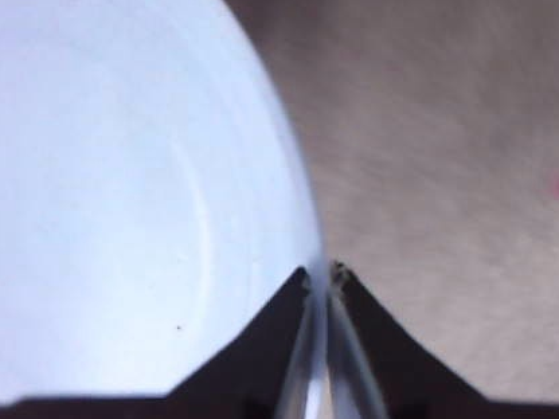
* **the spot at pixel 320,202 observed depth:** 29.2 centimetres
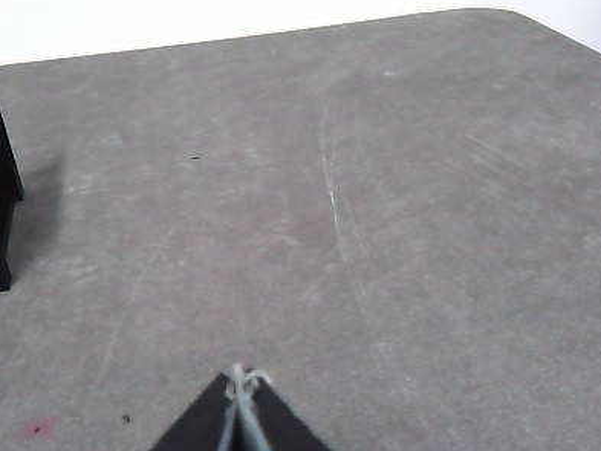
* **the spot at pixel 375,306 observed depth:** 34.5 centimetres
